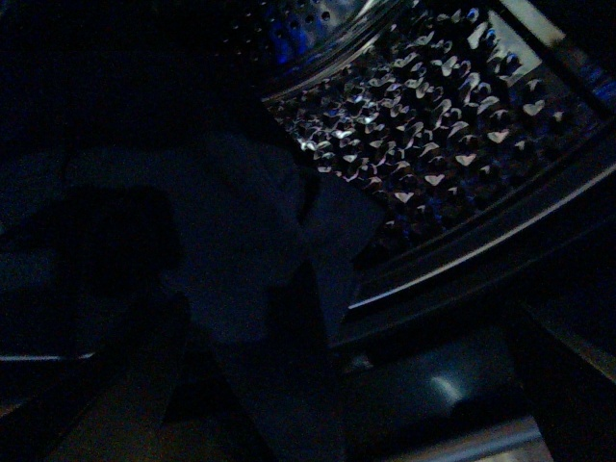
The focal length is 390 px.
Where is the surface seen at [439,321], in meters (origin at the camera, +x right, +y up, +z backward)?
(0.065, -0.042, -0.189)

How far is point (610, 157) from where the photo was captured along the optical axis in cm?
16.2

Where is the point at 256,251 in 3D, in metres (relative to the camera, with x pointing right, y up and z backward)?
(-0.027, -0.008, -0.202)

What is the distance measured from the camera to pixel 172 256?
0.634 feet

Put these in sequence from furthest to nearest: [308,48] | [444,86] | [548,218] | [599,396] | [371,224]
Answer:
[308,48], [444,86], [371,224], [548,218], [599,396]

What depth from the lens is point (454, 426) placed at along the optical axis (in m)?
0.14

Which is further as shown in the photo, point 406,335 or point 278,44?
point 278,44

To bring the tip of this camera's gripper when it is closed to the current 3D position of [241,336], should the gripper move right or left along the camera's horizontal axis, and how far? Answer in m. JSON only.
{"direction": "left", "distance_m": 0.041}

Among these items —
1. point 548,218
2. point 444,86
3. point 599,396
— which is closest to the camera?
point 599,396

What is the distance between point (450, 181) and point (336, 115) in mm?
172

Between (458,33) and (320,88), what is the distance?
0.17m

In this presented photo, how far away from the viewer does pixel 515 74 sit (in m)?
0.30

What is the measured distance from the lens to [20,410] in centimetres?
6.3

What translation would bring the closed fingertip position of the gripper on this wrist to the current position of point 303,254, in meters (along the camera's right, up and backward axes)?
(-0.012, 0.008, -0.109)

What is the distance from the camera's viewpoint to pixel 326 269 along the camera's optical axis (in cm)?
21.6

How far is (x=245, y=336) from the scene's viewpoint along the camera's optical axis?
0.593ft

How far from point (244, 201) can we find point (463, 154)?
0.20 m

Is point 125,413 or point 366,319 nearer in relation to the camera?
point 125,413

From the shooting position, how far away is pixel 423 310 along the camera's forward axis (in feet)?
0.65

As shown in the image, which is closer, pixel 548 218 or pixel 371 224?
pixel 548 218

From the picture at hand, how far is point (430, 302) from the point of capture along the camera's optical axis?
0.649 ft

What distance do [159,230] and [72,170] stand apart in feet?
0.19

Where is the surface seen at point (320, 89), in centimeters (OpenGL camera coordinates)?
(1.6, 17.9, -46.5)

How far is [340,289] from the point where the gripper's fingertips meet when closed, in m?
0.11

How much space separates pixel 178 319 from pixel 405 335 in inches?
5.23

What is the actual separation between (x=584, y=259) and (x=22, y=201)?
0.856 feet

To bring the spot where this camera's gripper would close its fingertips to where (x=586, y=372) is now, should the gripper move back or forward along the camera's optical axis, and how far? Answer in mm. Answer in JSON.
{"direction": "back", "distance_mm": 29}
